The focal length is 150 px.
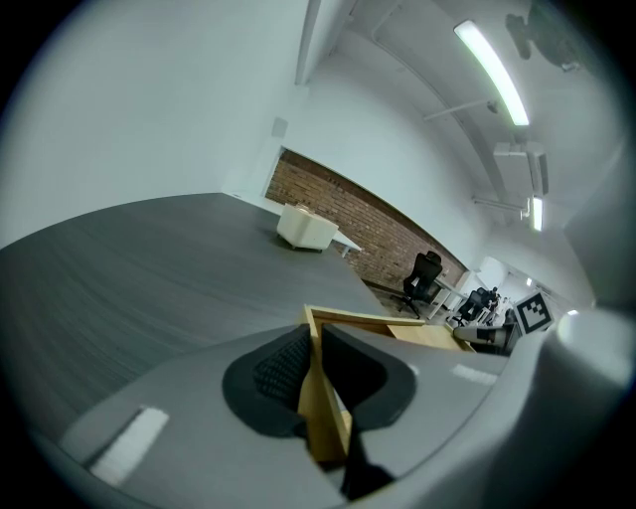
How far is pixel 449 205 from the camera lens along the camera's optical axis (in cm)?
212.7

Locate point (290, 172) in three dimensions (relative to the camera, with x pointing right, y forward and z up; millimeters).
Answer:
(-284, 1711, 984)

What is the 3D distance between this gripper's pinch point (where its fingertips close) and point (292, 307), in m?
0.146

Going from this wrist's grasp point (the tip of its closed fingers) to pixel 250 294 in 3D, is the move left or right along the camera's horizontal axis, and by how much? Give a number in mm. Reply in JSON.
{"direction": "left", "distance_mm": 108}

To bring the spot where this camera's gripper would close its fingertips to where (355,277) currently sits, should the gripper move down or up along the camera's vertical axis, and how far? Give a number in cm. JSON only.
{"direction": "down", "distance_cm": 3.7}

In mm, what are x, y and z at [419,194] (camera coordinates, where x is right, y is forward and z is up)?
(1641, 1964, 901)

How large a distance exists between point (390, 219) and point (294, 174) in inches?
61.30

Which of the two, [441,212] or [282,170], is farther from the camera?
[441,212]

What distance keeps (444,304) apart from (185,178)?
17.472 ft

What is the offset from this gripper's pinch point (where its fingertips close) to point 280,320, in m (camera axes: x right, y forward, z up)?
(-0.056, 0.097, -0.047)

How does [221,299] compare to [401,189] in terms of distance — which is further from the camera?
[401,189]

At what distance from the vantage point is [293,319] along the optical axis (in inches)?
8.67

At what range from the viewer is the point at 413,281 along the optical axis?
6.818 ft

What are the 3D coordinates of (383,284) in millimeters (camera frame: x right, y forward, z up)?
(1298, 2641, -609)

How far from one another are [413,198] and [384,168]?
0.696 metres

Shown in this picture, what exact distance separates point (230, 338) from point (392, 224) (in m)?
2.522

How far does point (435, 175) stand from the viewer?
73.99 inches

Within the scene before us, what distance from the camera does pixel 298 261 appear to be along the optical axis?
1.409 ft

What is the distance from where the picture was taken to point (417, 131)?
157.8 cm

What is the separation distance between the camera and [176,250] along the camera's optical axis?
216 millimetres

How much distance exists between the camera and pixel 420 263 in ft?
6.694

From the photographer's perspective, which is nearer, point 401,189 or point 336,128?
point 336,128

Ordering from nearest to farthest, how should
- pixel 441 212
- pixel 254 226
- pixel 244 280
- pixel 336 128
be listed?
1. pixel 244 280
2. pixel 254 226
3. pixel 336 128
4. pixel 441 212

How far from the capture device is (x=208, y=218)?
407 millimetres

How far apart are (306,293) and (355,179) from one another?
6.084 feet

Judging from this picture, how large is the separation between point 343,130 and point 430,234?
2.209 metres

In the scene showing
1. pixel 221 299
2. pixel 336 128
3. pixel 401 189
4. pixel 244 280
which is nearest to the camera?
pixel 221 299
